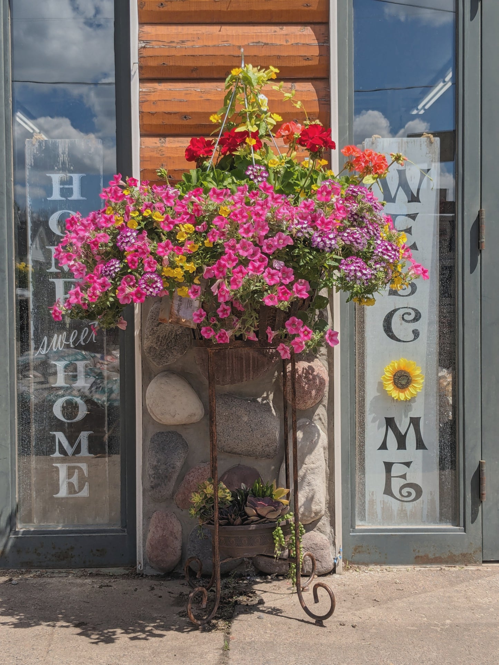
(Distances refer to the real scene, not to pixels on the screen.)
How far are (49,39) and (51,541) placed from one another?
8.80ft

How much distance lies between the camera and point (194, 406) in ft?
9.90

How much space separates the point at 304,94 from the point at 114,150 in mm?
1049

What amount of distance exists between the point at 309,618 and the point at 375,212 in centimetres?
175

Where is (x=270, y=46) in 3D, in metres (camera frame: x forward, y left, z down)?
(3.07, -0.11, -1.46)

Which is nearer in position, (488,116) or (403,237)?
(403,237)

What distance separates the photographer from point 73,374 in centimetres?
328

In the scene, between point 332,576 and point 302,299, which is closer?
point 302,299

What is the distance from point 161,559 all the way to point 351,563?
100 centimetres

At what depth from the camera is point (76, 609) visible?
2.71 metres

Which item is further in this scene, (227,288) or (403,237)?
(403,237)

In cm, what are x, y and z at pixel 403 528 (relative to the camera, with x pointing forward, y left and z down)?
(321, -82, 105)

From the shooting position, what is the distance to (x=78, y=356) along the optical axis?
3.28 m

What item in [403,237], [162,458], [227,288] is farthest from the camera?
[162,458]

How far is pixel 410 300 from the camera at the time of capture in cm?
329

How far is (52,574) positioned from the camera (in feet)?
10.3

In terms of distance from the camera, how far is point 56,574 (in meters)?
3.14

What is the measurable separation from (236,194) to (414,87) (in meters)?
1.63

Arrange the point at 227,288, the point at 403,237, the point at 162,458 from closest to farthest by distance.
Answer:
the point at 227,288 → the point at 403,237 → the point at 162,458

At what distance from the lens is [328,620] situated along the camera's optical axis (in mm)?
2596

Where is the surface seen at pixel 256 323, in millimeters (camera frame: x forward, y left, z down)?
(2303, -25, -36)

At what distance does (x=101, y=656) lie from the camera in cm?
232

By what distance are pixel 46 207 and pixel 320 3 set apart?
179 centimetres
